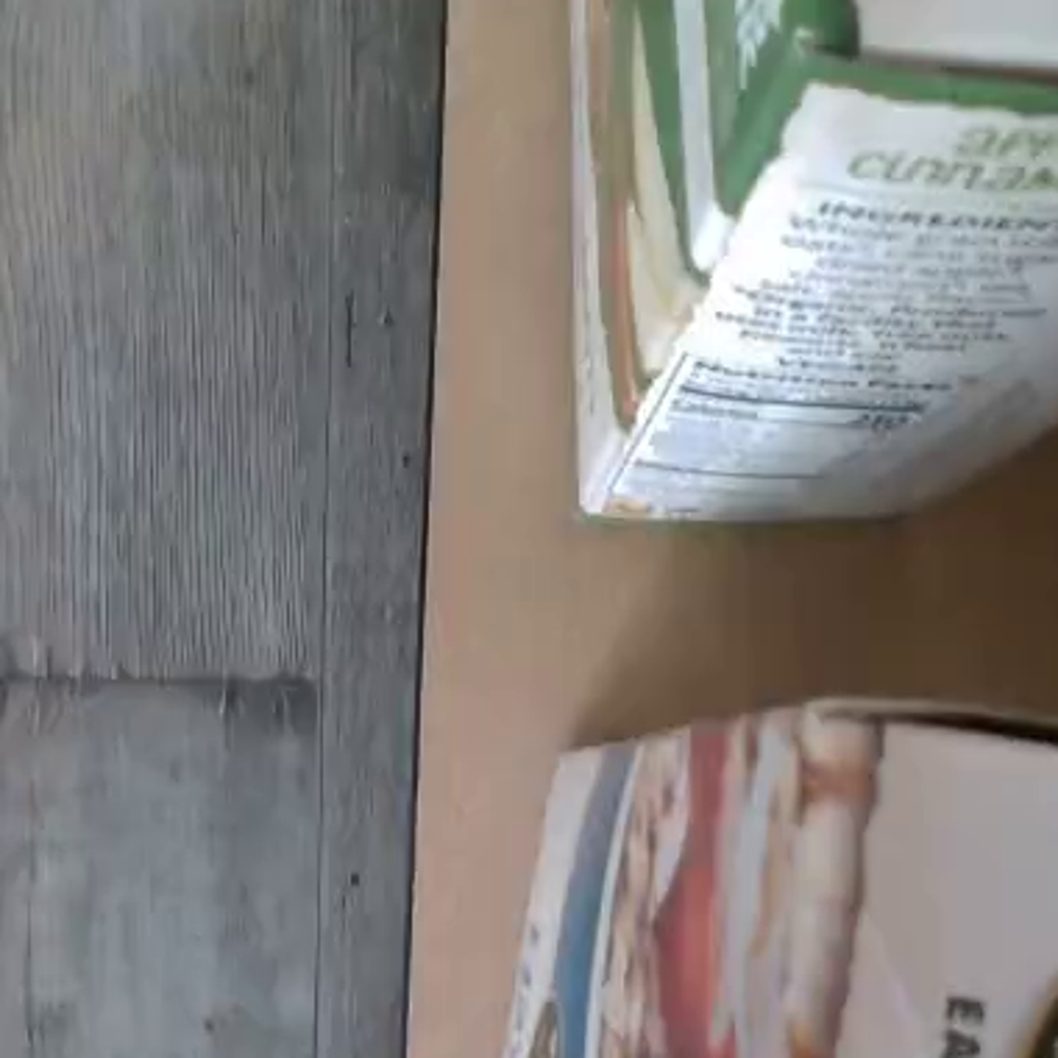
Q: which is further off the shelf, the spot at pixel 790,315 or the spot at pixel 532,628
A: the spot at pixel 790,315
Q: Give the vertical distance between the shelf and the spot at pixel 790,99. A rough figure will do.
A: around 8 inches
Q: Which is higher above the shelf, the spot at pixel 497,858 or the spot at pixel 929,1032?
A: the spot at pixel 929,1032
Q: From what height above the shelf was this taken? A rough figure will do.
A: around 13 inches
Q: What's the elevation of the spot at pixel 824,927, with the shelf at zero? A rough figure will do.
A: around 8 inches
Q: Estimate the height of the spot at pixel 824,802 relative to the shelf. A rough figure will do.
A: around 8 inches
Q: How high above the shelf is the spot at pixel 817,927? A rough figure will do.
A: around 8 inches
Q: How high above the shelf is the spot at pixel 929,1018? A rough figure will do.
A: around 8 inches
